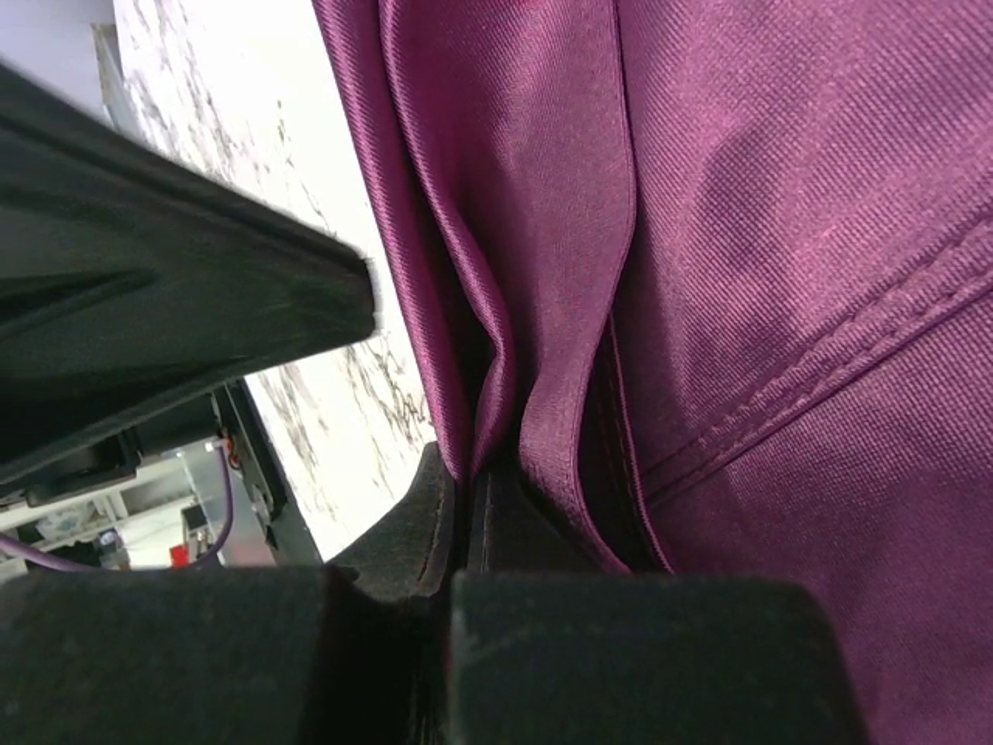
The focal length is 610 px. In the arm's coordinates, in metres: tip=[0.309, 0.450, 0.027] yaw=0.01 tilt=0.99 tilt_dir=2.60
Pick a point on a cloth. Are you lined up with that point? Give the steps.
Cloth: at (688, 232)
Spot straight below the gripper: (480, 454)
Error right in the picture ≈ 0.050 m
Error up in the picture ≈ 0.062 m
Picture right, in the arm's axes = (cos(yaw), sin(yaw)) = (cos(0.01), sin(0.01)) = (1.000, 0.010)
Picture up, in the arm's axes = (-sin(yaw), cos(yaw)) = (-0.010, 1.000)
Move = error right × picture right + error up × picture up = 0.050 × (1.000, 0.010) + 0.062 × (-0.010, 1.000) = (0.049, 0.062) m
Target = tip + move = (0.309, 0.450) + (0.049, 0.062) = (0.358, 0.512) m
Distance to move = √(0.049² + 0.062²) = 0.079 m
Lined up (within 0.02 m)? 0.079 ≥ 0.02, so no
